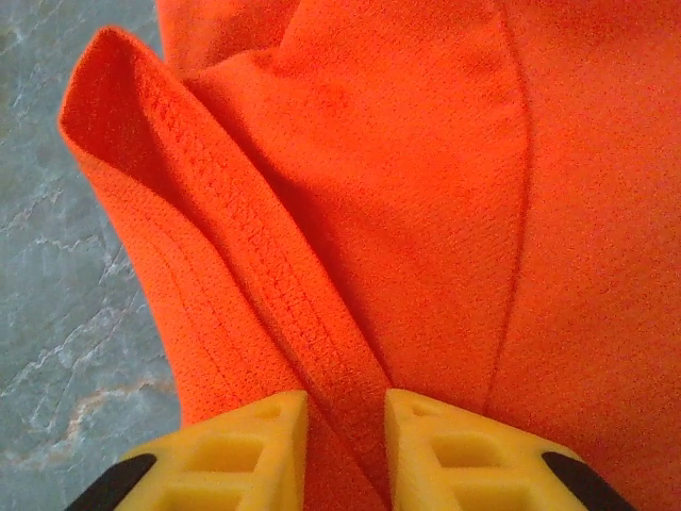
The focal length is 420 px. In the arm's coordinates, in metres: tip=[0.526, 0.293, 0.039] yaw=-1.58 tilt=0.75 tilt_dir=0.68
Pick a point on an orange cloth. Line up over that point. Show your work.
Orange cloth: pixel (365, 197)
Where the gripper would land: (346, 408)
Error right in the image: about 0.004 m
Error up in the image: about 0.048 m
Image right, in the arm's axes = (cos(yaw), sin(yaw)) = (cos(-1.58), sin(-1.58)) = (-0.009, -1.000)
Image up, in the arm's axes = (-sin(yaw), cos(yaw)) = (1.000, -0.009)
Move = error right * image right + error up * image up = 0.004 * (-0.009, -1.000) + 0.048 * (1.000, -0.009) = (0.048, -0.004) m
Target = tip + move = (0.526, 0.293) + (0.048, -0.004) = (0.574, 0.289) m
Distance to move = sqrt(0.048^2 + (-0.004)^2) = 0.048 m
Lined up before the move (within 0.02 m)? 0.048 >= 0.02, so no
